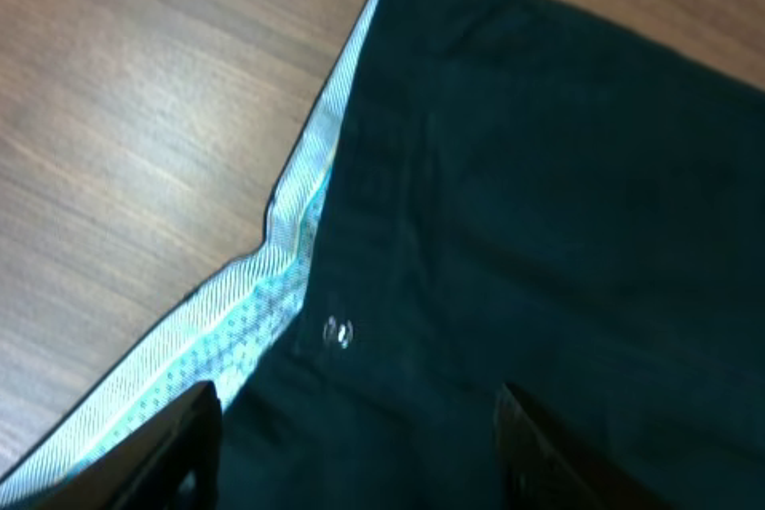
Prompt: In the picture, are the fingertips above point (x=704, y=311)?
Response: no

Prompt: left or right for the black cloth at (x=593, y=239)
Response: right

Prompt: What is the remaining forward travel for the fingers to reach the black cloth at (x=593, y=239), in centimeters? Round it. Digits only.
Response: 20

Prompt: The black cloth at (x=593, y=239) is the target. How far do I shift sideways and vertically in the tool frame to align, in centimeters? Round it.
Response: 13 to the right, 7 down

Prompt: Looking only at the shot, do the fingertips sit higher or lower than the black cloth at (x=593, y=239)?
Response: lower

